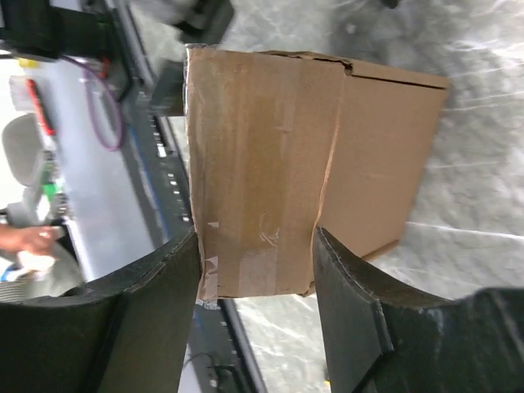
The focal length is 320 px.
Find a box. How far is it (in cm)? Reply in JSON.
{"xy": [306, 139], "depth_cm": 13.0}
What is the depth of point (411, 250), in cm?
22.5
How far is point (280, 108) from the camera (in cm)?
12.2
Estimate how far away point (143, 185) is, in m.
0.489
